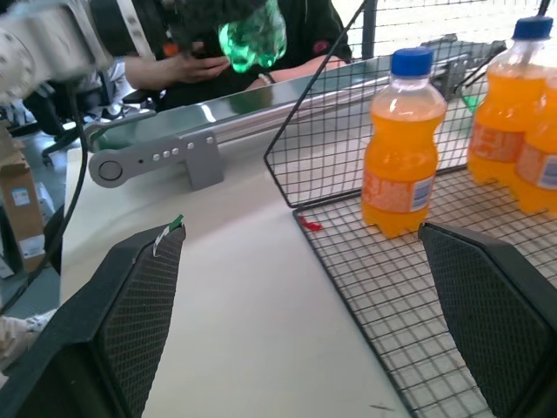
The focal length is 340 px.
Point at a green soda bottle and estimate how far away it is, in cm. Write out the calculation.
Position in the image: (252, 41)
Edge pixels: (228, 56), (284, 24)
Apparent size = sqrt((284 - 228)**2 + (56 - 24)**2) = 64 px
Real size ~ 6.0 cm
Distance from the camera = focal length * real size / apparent size = 340 * 6.0 / 64 = 31.9 cm
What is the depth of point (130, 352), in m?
0.064
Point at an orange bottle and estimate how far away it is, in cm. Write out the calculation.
Position in the image: (409, 109)
Edge pixels: (388, 236), (418, 47)
Apparent size = sqrt((418 - 388)**2 + (236 - 47)**2) = 191 px
Real size ~ 16.1 cm
Distance from the camera = focal length * real size / apparent size = 340 * 16.1 / 191 = 28.7 cm
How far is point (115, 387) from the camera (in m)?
0.060
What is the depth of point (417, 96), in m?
0.261
